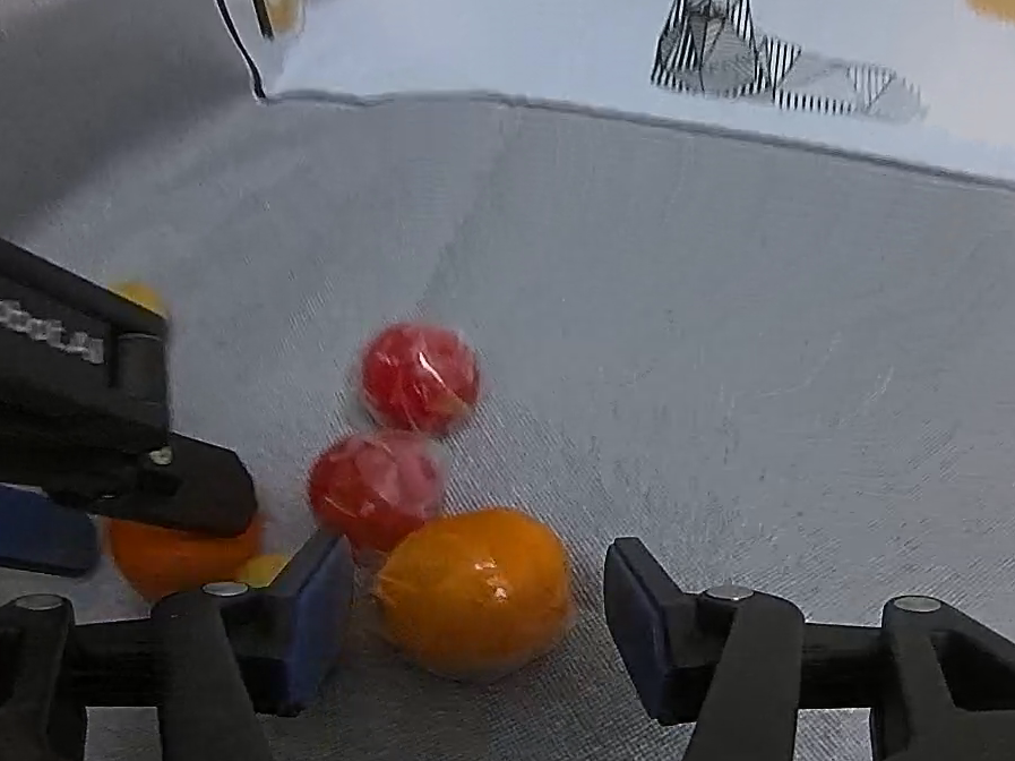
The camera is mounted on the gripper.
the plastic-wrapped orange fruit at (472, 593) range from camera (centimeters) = 16.5
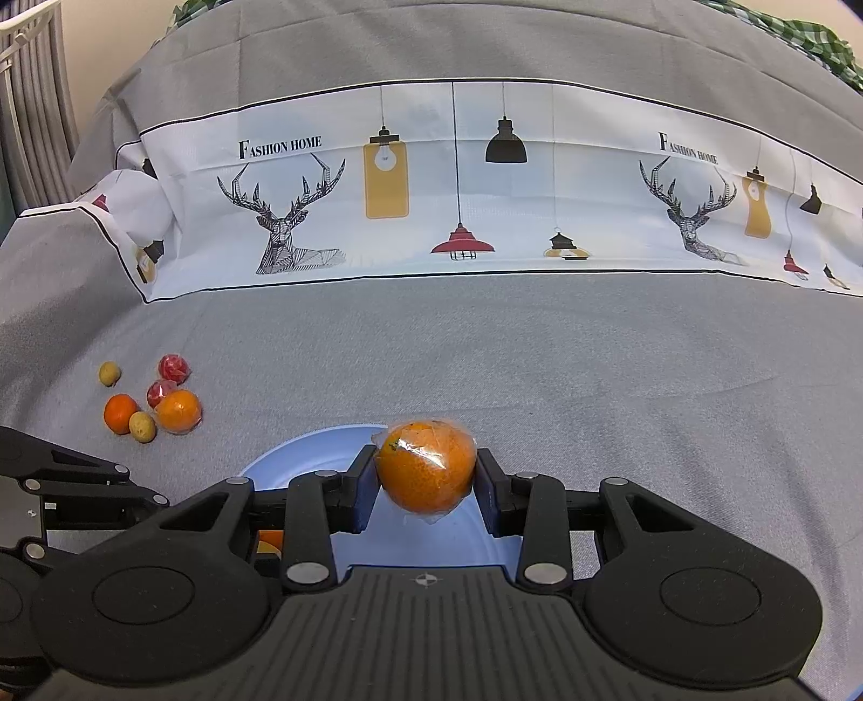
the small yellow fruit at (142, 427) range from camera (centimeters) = 28.2
